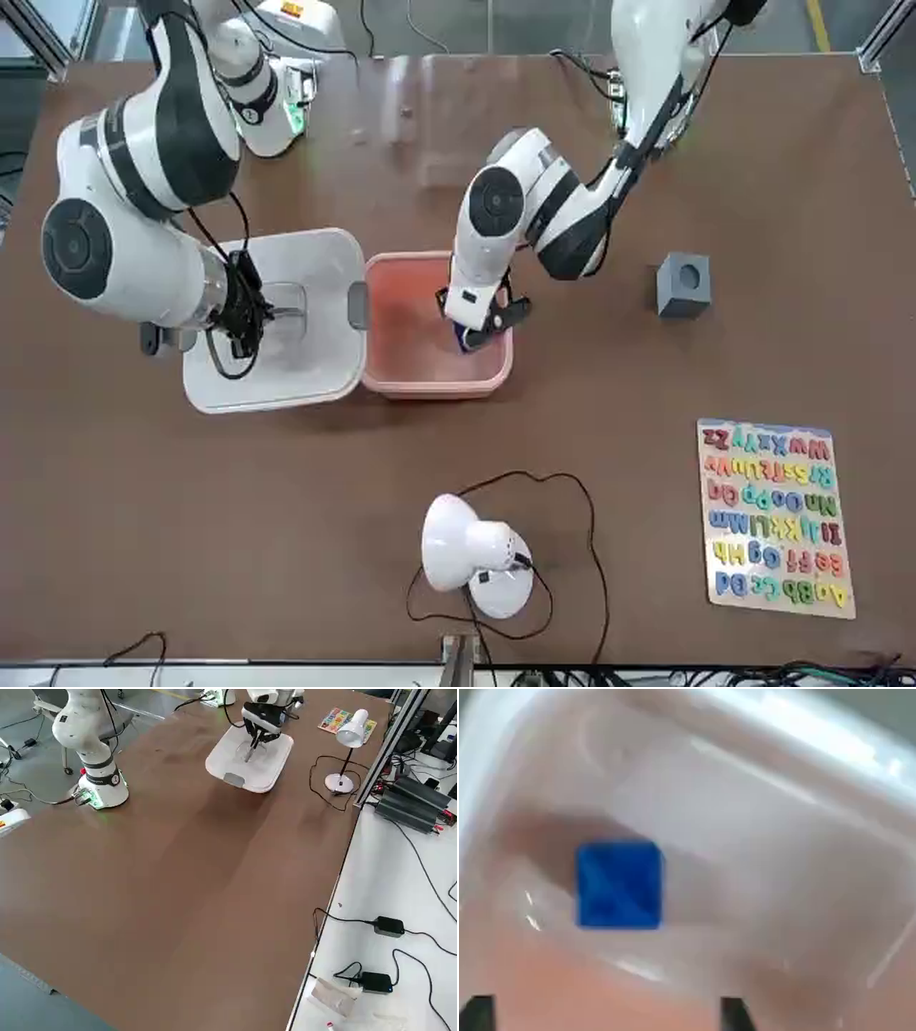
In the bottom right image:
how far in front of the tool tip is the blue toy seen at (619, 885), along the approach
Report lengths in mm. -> 155
